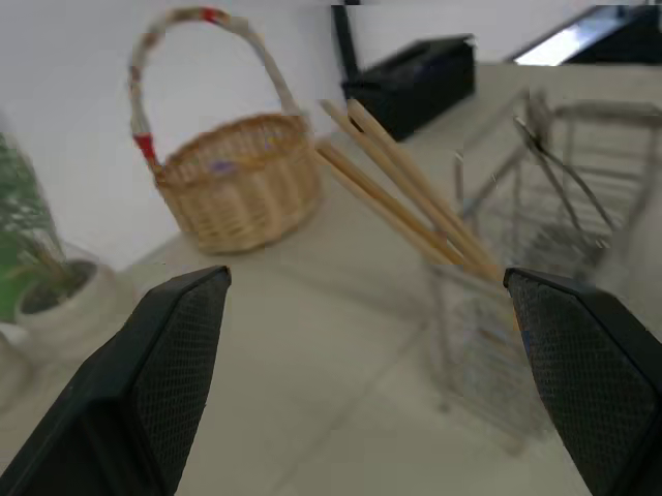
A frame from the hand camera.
[INFO] point (482, 461) distance from lens (centimeters): 26.3
[INFO] Distance (point (479, 368), point (554, 357)) (centimeters): 24.2
[INFO] depth to point (554, 357) (centimeters): 8.2
[INFO] estimated depth of point (34, 202) (centimeters): 39.7
[INFO] estimated depth of point (592, 303) (centimeters): 7.4
[INFO] estimated 3D distance, point (34, 202) to point (482, 461) (centimeters): 45.0
[INFO] viewer distance to point (460, 391) (centimeters): 30.1
[INFO] true distance point (460, 391) to point (592, 303) (centimeters): 25.1
